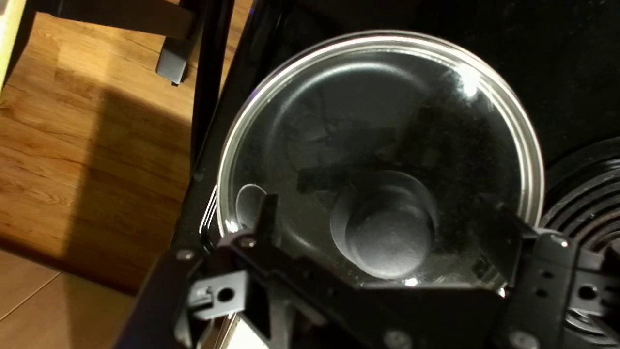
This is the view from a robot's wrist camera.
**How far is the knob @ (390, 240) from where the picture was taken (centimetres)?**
17.9 cm

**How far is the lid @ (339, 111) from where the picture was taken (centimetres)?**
21.6 cm

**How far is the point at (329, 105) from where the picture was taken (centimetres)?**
21.5 cm

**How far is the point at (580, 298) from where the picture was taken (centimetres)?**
11.4 cm

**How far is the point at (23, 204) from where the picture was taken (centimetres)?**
129.8 cm

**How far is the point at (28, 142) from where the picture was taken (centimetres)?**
122.6 cm

